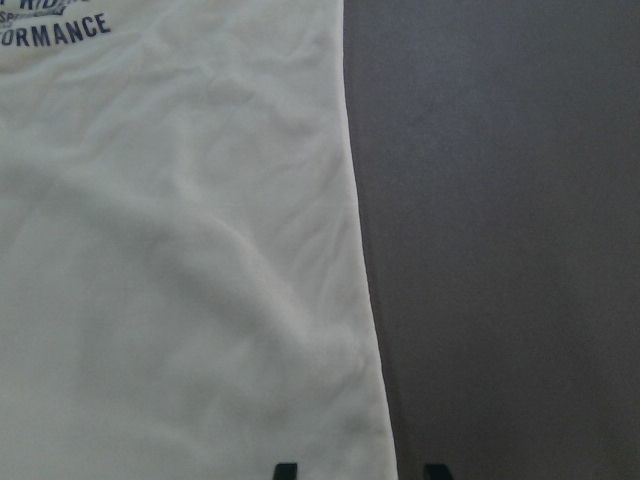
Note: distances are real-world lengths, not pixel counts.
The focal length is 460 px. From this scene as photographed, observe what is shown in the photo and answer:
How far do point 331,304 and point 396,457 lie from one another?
60 millimetres

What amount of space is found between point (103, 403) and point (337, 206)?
11.8 cm

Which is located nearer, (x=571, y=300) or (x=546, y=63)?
(x=571, y=300)

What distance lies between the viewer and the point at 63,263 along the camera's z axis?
0.623 feet

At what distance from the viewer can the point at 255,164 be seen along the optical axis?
0.677ft

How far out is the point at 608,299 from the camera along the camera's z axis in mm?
186

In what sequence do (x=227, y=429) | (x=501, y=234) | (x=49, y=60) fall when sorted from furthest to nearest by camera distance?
(x=49, y=60) → (x=501, y=234) → (x=227, y=429)

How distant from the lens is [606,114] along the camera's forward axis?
0.22 meters

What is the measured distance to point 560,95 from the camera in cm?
22.1

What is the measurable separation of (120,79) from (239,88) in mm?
58

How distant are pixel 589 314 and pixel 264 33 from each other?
197 mm

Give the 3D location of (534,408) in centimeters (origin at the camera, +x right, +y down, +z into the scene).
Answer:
(7.9, 6.3, 17.1)

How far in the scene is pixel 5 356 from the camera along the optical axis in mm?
177

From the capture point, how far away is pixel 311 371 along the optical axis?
0.566 feet

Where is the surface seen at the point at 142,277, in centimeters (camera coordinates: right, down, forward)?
(-7.2, 1.6, 18.7)

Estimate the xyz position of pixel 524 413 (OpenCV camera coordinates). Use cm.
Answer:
(7.5, 6.5, 17.1)

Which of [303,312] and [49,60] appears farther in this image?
[49,60]

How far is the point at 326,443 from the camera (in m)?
0.16

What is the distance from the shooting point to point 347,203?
0.20 m

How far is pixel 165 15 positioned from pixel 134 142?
0.249 ft

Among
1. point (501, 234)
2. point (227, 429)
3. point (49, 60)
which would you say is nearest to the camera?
point (227, 429)

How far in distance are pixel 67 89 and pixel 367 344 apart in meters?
0.18

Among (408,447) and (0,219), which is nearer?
(408,447)
